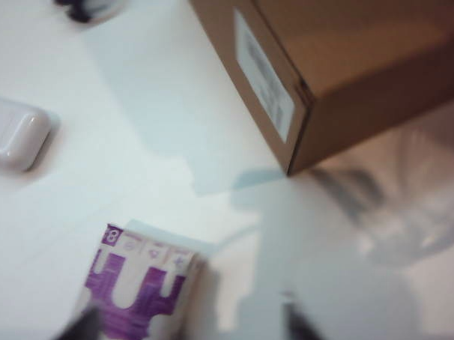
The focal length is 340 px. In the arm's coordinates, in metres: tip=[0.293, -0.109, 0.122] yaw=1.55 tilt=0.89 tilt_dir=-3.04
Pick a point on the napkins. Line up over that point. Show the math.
Napkins: at (141, 292)
Spot straight below the gripper: (232, 316)
Offset right in the image ≈ -0.039 m
Offset up in the image ≈ 0.009 m
Image right, in the arm's axes = (cos(yaw), sin(yaw)) = (cos(1.55), sin(1.55)) = (0.021, 1.000)
Image up, in the arm's axes = (-sin(yaw), cos(yaw)) = (-1.000, 0.021)
Move = offset right × image right + offset up × image up = -0.039 × (0.021, 1.000) + 0.009 × (-1.000, 0.021) = (-0.010, -0.039) m
Goal = tip + move = (0.293, -0.109) + (-0.010, -0.039) = (0.283, -0.148) m
Length of the move = √((-0.010)² + (-0.039)²) = 0.040 m
Lined up before the move (within 0.02 m)? 0.040 ≥ 0.02, so no
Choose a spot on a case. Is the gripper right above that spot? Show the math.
Case: at (10, 133)
Spot straight below the gripper: (232, 316)
Offset right in the image ≈ -0.139 m
Offset up in the image ≈ 0.103 m
Image right, in the arm's axes = (cos(yaw), sin(yaw)) = (cos(1.55), sin(1.55)) = (0.021, 1.000)
Image up, in the arm's axes = (-sin(yaw), cos(yaw)) = (-1.000, 0.021)
Move = offset right × image right + offset up × image up = -0.139 × (0.021, 1.000) + 0.103 × (-1.000, 0.021) = (-0.106, -0.137) m
Goal = tip + move = (0.293, -0.109) + (-0.106, -0.137) = (0.187, -0.246) m
Length of the move = √((-0.106)² + (-0.137)²) = 0.173 m
Lined up (within 0.02 m)? 0.173 ≥ 0.02, so no
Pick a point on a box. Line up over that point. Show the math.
Box: at (339, 67)
Spot straight below the gripper: (232, 316)
Offset right in the image ≈ 0.049 m
Offset up in the image ≈ 0.089 m
Image right, in the arm's axes = (cos(yaw), sin(yaw)) = (cos(1.55), sin(1.55)) = (0.021, 1.000)
Image up, in the arm's axes = (-sin(yaw), cos(yaw)) = (-1.000, 0.021)
Move = offset right × image right + offset up × image up = 0.049 × (0.021, 1.000) + 0.089 × (-1.000, 0.021) = (-0.088, 0.051) m
Goal = tip + move = (0.293, -0.109) + (-0.088, 0.051) = (0.205, -0.058) m
Length of the move = √((-0.088)² + 0.051²) = 0.102 m
Lined up before the move (within 0.02 m)? 0.102 ≥ 0.02, so no
